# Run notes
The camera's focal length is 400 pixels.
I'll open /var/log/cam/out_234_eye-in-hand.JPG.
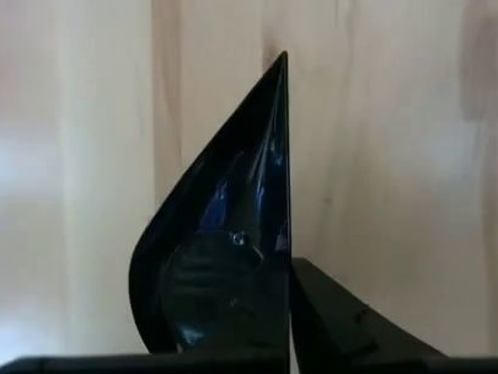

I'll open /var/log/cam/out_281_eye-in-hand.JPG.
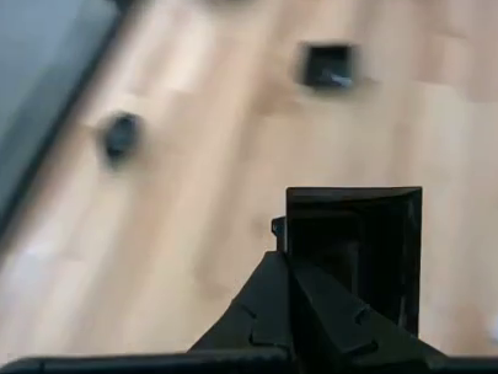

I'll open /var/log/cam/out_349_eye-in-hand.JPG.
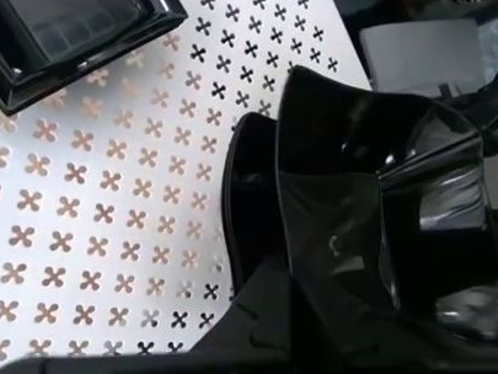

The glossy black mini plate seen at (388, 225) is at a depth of 15.3 cm.
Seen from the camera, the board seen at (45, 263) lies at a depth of 12.3 cm.
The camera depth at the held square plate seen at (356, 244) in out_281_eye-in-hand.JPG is 12.7 cm.
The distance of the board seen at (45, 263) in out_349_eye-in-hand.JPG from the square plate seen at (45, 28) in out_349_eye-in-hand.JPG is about 6.8 cm.
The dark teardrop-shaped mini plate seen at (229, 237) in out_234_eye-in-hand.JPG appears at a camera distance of 11.9 cm.
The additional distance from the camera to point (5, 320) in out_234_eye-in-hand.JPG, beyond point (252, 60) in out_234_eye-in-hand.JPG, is 3.6 cm.
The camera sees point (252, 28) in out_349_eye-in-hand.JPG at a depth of 17.0 cm.
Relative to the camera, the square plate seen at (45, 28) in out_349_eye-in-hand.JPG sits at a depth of 11.1 cm.
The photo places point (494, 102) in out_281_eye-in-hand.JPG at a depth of 40.5 cm.
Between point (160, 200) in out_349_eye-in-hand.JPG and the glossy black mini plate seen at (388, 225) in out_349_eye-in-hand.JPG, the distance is 8.7 cm.
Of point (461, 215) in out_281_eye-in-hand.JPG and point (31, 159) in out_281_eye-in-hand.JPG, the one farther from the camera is point (31, 159) in out_281_eye-in-hand.JPG.
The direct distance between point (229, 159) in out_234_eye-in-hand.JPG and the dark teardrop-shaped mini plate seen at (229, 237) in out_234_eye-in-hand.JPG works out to 2.4 cm.
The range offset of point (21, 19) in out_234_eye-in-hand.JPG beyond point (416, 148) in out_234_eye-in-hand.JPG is 4.4 cm.
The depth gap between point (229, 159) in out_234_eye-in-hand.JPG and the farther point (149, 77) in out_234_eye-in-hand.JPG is 3.3 cm.
